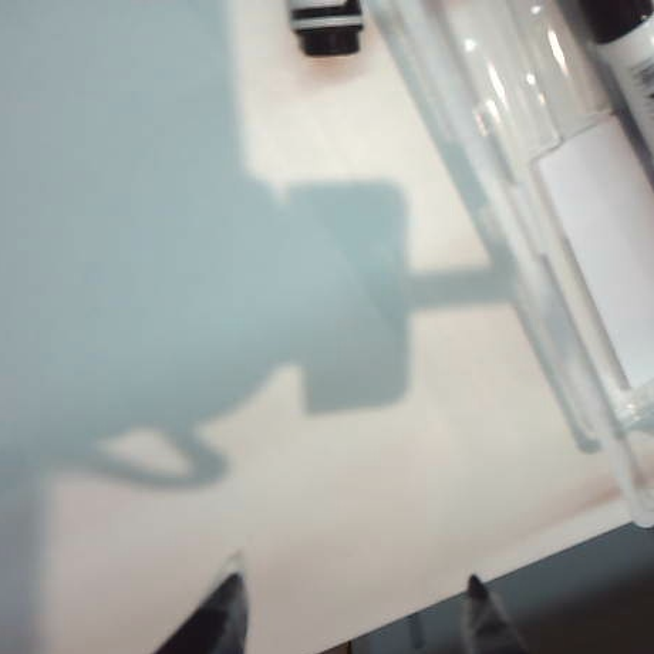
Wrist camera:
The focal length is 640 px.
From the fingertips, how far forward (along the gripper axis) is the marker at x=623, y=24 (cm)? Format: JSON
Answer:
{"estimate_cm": 9.4}
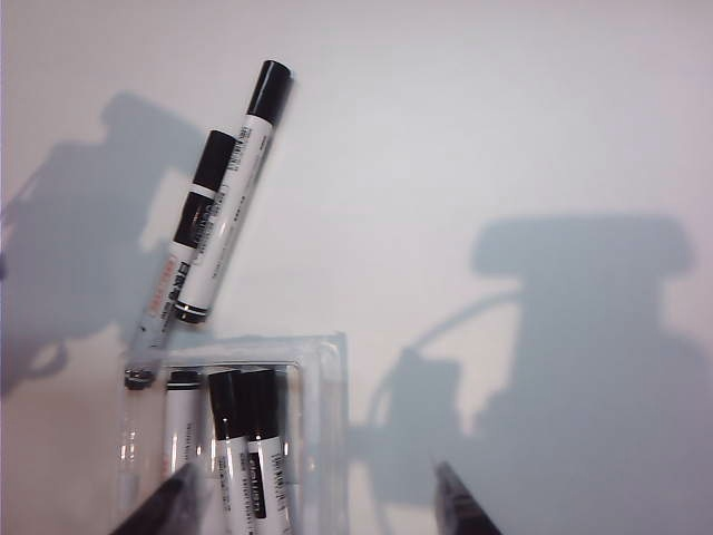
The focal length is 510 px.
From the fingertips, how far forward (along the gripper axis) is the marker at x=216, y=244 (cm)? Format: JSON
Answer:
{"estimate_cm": 16.9}
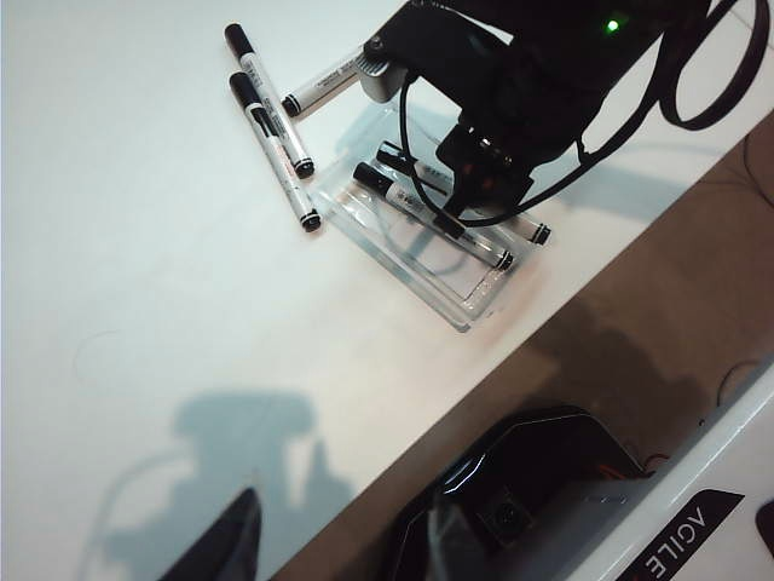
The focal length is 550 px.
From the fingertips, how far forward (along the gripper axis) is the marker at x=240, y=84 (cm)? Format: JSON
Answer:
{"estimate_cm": 40.8}
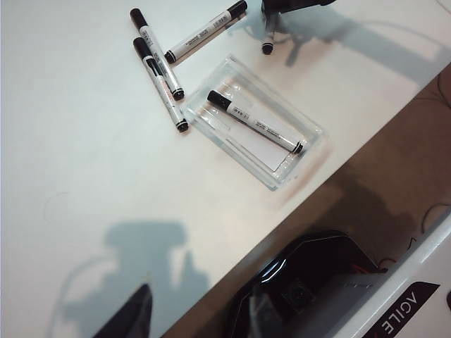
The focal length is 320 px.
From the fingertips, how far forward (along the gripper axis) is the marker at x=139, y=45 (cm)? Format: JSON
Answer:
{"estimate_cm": 40.1}
